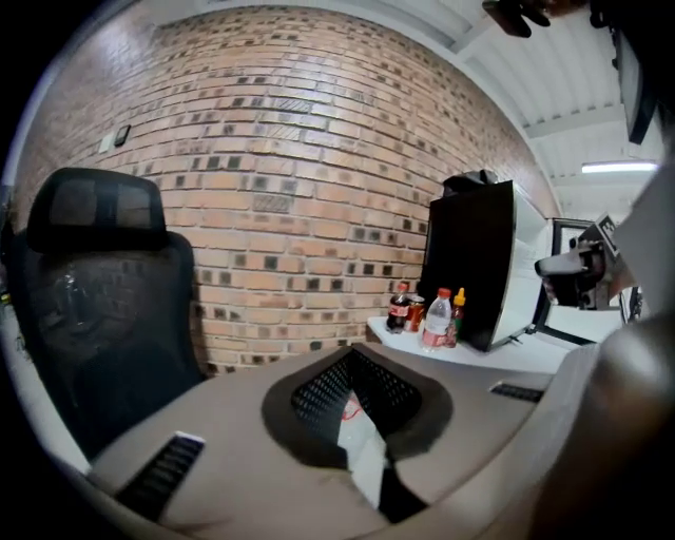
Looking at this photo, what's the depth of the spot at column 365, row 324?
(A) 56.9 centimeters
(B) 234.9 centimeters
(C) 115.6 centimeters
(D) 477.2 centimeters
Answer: A
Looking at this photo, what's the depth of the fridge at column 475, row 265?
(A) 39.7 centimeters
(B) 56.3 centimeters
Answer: A
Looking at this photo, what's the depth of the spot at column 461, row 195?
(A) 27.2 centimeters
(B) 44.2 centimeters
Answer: B
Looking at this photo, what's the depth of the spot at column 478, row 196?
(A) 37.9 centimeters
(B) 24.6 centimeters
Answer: A
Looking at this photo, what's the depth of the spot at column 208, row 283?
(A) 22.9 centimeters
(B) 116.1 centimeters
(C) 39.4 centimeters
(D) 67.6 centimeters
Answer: C
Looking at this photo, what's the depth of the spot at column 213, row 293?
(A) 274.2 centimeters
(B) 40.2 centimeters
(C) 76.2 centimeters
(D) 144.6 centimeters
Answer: B
